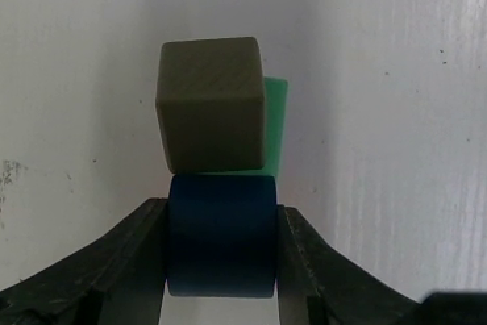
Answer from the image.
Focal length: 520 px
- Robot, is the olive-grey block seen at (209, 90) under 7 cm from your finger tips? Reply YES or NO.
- YES
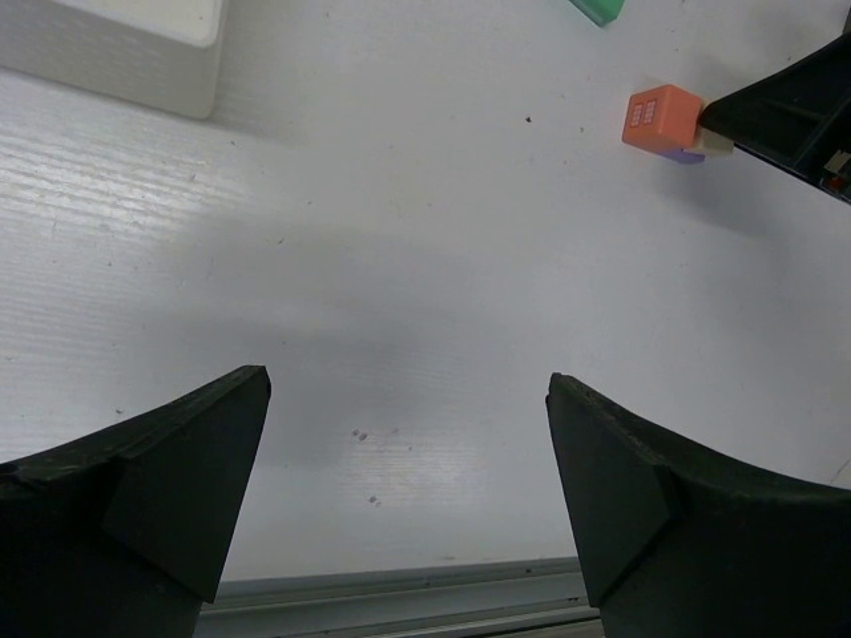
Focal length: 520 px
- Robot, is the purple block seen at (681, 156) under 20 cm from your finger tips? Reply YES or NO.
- NO
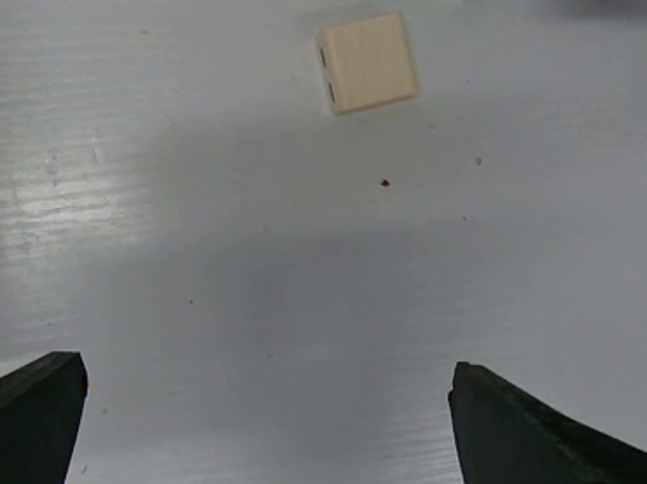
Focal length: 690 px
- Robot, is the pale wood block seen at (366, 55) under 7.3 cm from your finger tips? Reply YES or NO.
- NO
